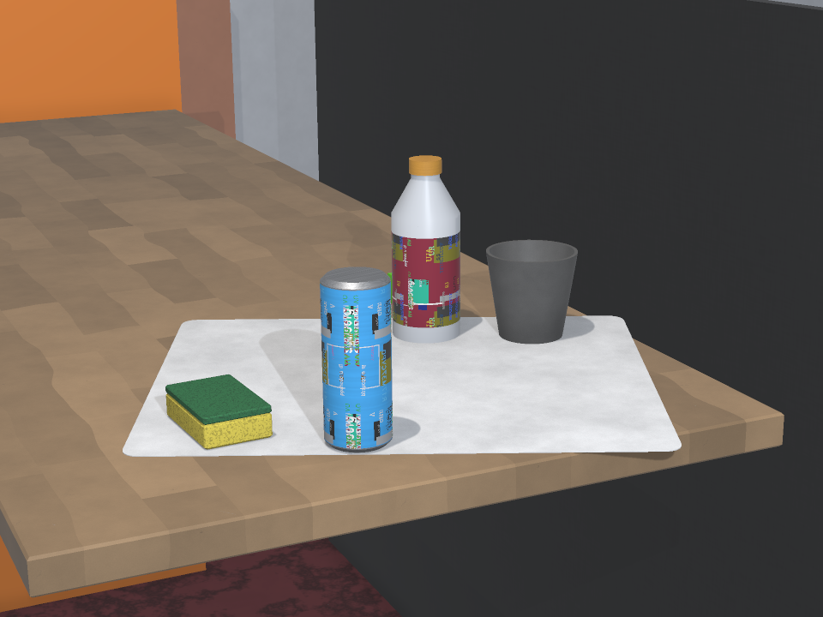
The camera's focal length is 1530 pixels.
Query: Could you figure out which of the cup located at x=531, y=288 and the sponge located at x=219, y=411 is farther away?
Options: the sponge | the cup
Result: the cup
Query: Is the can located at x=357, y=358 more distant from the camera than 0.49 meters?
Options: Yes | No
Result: Yes
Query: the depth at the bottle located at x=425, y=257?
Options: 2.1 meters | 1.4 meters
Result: 1.4 meters
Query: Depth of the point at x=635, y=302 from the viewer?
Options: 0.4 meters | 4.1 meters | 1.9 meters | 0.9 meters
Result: 1.9 meters
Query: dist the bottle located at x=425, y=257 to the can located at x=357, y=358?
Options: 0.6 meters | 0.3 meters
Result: 0.3 meters
